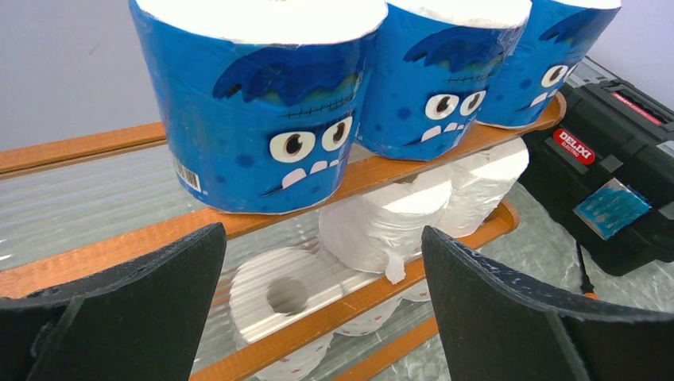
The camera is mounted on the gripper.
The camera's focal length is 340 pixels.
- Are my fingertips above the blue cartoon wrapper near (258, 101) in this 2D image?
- No
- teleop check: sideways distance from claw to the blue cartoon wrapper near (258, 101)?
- Left: 24 mm
